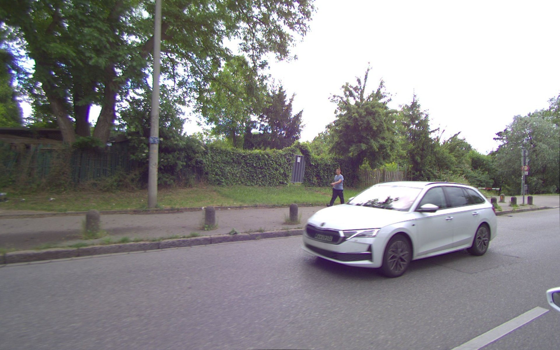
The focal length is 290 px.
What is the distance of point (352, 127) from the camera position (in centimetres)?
2097

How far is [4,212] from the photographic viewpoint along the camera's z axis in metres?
7.97

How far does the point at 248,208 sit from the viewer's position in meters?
10.8

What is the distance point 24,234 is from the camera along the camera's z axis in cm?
603

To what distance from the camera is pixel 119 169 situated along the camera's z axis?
11542 millimetres

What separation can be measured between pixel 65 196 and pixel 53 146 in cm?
186

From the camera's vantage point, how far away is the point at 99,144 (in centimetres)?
1069

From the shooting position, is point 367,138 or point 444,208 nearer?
point 444,208

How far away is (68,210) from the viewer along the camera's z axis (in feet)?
28.4

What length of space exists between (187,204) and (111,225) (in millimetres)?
3403

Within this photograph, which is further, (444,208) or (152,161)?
(152,161)

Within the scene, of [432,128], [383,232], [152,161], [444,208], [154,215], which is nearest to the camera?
[383,232]

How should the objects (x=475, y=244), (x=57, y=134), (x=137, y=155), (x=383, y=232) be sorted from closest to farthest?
(x=383, y=232) → (x=475, y=244) → (x=137, y=155) → (x=57, y=134)

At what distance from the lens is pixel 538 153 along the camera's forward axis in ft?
120

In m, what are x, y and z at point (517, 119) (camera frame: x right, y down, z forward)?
(32.53, -7.70, 39.74)

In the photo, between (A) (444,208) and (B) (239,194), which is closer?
(A) (444,208)

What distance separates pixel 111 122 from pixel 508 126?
48782 millimetres

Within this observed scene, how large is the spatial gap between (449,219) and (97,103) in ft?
41.3

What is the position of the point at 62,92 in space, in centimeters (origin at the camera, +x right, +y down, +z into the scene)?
(-749, -276, 979)

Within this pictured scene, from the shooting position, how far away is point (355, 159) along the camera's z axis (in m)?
21.4

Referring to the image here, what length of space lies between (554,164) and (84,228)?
50142 millimetres

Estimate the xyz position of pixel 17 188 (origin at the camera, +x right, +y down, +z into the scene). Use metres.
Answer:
(-8.99, 0.36, 9.76)

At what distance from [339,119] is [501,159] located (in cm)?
3511
